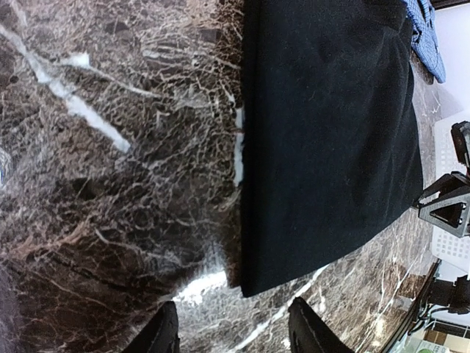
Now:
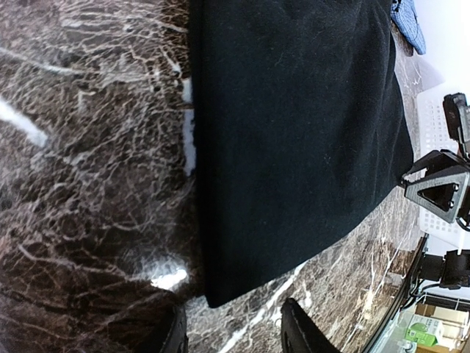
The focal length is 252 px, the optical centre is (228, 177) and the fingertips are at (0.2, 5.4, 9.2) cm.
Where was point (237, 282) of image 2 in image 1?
[268, 276]
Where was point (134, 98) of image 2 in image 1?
[199, 121]
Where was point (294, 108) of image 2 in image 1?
[322, 136]
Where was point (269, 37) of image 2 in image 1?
[306, 78]
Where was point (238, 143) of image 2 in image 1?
[276, 163]
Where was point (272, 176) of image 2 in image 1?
[302, 191]
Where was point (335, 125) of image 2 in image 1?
[355, 152]
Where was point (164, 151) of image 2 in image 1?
[219, 165]
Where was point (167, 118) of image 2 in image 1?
[223, 139]
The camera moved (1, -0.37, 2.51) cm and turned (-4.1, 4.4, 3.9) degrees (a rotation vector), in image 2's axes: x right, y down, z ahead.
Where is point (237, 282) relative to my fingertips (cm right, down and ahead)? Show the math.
Same point in image 1: (268, 276)
Lens distortion: small
Without the rotation = (268, 276) rotated by (4.1, -4.4, -3.9) degrees = (253, 253)
Disparity in y = 253 − 282 = -29 px
Pixels from centre = 253 − 177 = 76 px
Depth = (focal length × move down − pixels from centre × move ahead) / disparity = (252 × (-0.37) − 76 × 2.51) / (-29) = (-93.24 − 190.76) / (-29) = -284 / (-29) = 9.8 cm
Right of the camera ≈ 0.4 cm
Down from the camera ≈ 4.3 cm
Offset = (right, down, depth) − fingertips = (0.4, 4.3, 9.8) − (0.2, 5.4, 9.2) = (0.2, -1.1, 0.6) cm
Would closing now pinch that exact spot? maybe
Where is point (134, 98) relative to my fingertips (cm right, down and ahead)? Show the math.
Same point in image 1: (199, 121)
Lens distortion: too large to triangulate
Depth by eye ≈ 8.1 cm
Right of the camera ≈ -3.3 cm
Down from the camera ≈ -2.7 cm
Offset = (right, down, depth) − fingertips = (-3.3, -2.7, 8.1) − (0.2, 5.4, 9.2) = (-3.5, -8.1, -1.1) cm
Would closing now pinch that exact spot? no
